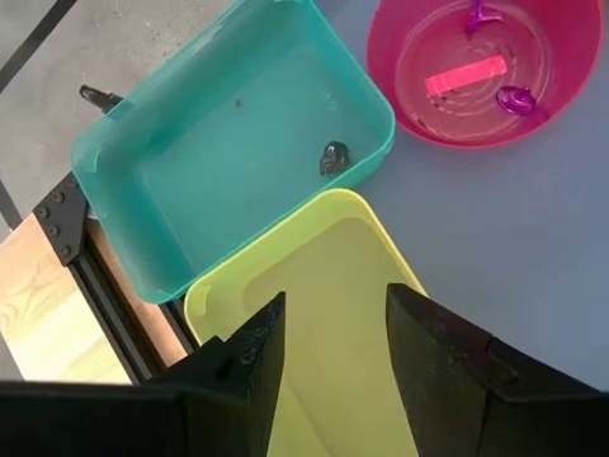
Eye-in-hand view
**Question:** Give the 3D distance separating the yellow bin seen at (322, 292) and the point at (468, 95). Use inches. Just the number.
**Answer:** 6.3

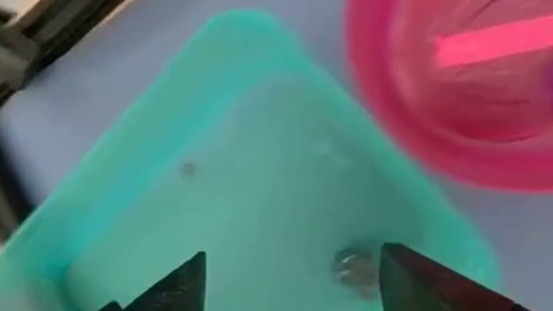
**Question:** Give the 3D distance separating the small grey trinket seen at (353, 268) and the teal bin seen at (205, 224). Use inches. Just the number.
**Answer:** 2.9

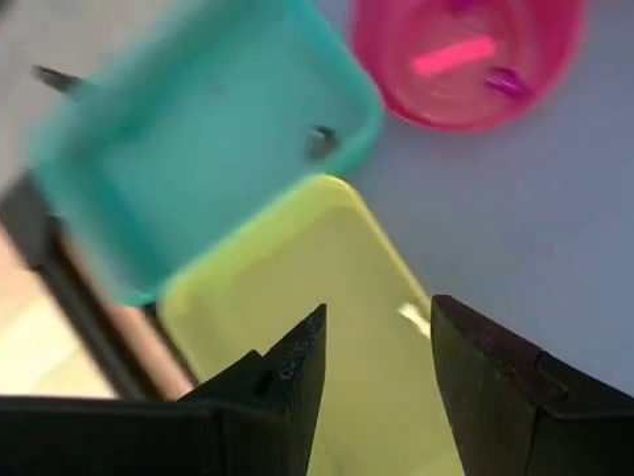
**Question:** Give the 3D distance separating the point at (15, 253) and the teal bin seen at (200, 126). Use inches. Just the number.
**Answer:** 6.7

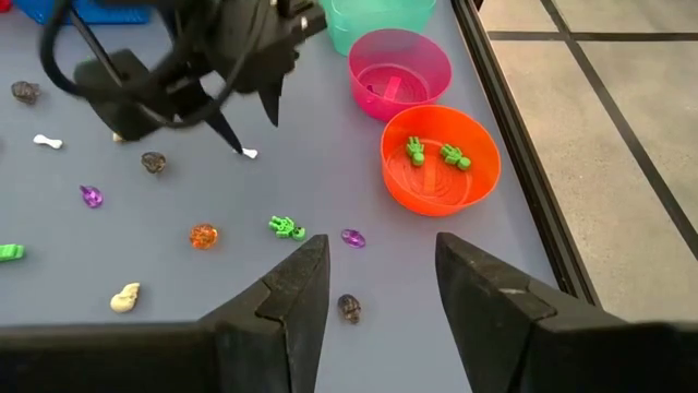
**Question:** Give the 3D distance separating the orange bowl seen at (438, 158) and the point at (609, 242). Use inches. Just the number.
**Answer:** 50.4

